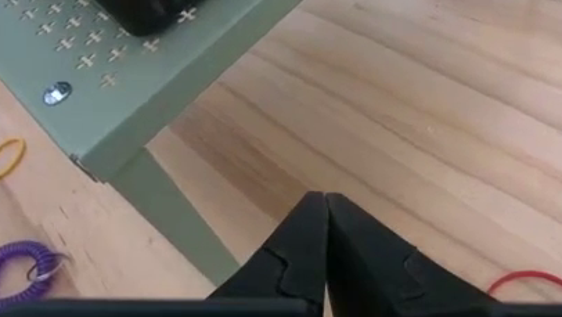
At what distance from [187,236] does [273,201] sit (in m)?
0.10

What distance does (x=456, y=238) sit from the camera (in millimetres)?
234

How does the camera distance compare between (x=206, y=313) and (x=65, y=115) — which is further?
(x=65, y=115)

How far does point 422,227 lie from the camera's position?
0.24 metres

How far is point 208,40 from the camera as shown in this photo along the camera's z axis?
0.431 ft

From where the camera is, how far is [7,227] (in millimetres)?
316

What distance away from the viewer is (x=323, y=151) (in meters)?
0.28

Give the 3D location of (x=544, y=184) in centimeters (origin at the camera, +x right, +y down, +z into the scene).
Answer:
(14.1, 1.4, 23.7)

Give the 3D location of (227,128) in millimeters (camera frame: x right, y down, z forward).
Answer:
(-37, -21, 313)

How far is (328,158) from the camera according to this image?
28.0 cm

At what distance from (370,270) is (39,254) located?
0.931 ft

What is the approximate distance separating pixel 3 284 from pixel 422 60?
1.021 ft

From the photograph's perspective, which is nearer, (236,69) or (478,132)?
(478,132)

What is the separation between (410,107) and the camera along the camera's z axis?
0.931 ft

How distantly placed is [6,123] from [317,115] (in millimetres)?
265

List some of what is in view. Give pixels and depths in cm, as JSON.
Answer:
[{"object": "perforated box", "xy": [126, 82], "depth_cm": 13.0}]

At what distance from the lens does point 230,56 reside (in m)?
0.14

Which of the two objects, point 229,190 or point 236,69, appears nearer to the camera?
point 229,190
